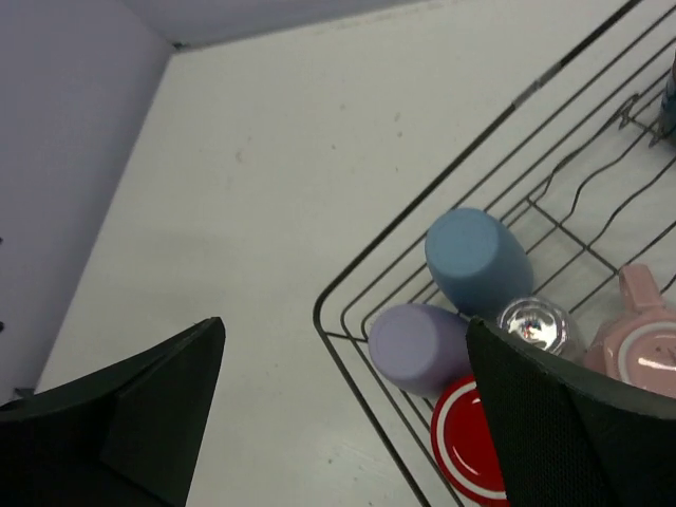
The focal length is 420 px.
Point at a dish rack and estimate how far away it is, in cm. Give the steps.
Position in the image: (583, 189)
Endpoints: (454, 160), (610, 316)
Span in the image = sqrt((610 - 454)^2 + (316 - 160)^2) = 221 px
Real span ≈ 21.5 cm
Distance from the camera = focal length * real span / span in the image = 420 * 21.5 / 221 = 40.9 cm
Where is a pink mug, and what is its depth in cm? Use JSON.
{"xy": [632, 349], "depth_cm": 21.7}
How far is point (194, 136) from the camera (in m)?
0.71
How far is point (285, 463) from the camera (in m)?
0.44
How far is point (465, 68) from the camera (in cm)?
48.8
